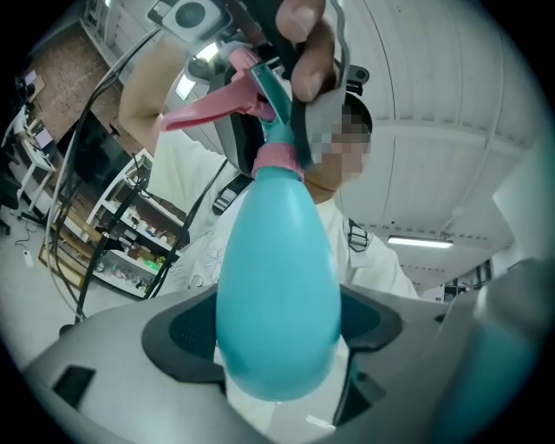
Judging by depth only, is the spot at pixel [200, 172] nearer to the viewer than the spray bottle @ [278, 295]? True or false? -> False.
Tell me the distance from the viewpoint to the spot at pixel [218, 261]. -> 203 mm.
Is the spot at pixel [256, 290] more distant from the camera than 20 mm? True or false? -> True.
Check whether the distance from the camera to the spot at pixel [225, 193] is below 380 mm. True or false? -> True.
Distance from camera to the spot at pixel [276, 329]: does it exceed 32 mm? True or false? -> True.
camera to the spot at pixel [212, 247] distance pls -> 214 mm.
Estimate the camera's range to the spot at pixel [229, 210]. -> 250 mm.
distance the spot at pixel [256, 290] and the spray bottle @ [278, 295] -> 9 mm.
